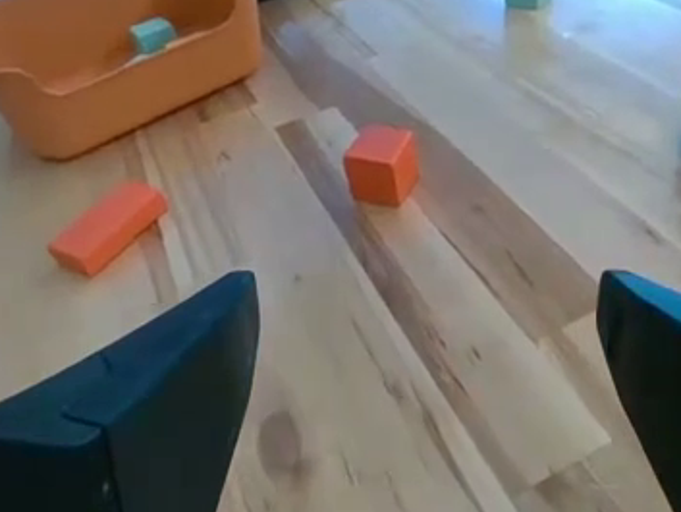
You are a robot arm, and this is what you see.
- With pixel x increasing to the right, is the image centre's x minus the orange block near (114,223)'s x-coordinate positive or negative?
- positive
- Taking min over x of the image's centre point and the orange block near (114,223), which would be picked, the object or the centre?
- the object
